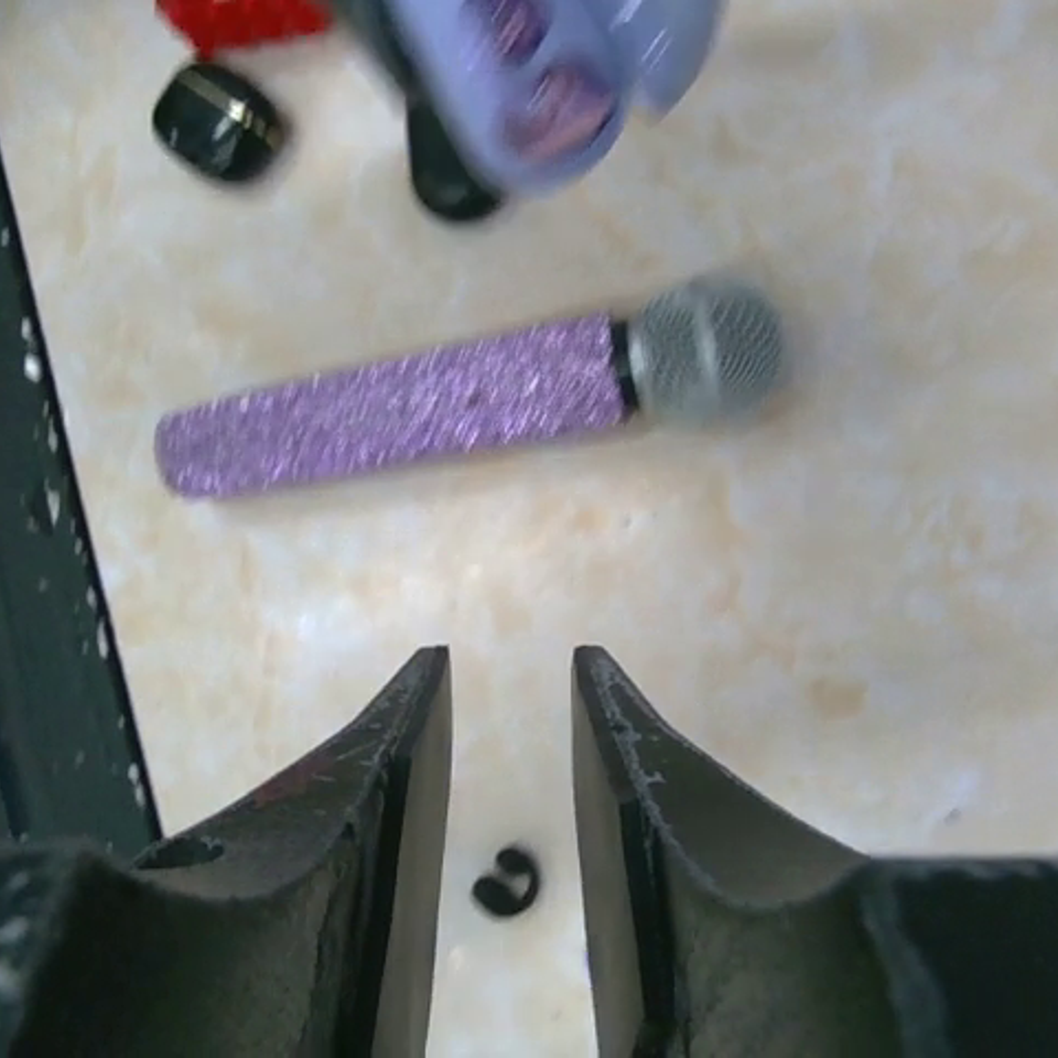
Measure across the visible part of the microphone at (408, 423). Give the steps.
Actual size ≈ 23.6 cm
Edge pixels: (169, 482), (781, 332)
Size in pixels = √((781 - 169)² + (482 - 332)²) = 630 px
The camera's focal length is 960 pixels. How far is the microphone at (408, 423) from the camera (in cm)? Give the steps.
Distance = focal length · actual size / size in pixels = 960 · 23.6 / 630 = 36.0 cm
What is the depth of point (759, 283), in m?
0.365
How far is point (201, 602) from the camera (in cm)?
40.0
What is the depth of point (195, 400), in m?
0.407
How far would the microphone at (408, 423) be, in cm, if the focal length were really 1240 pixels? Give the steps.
Distance = focal length · actual size / size in pixels = 1240 · 23.6 / 630 = 46.5 cm
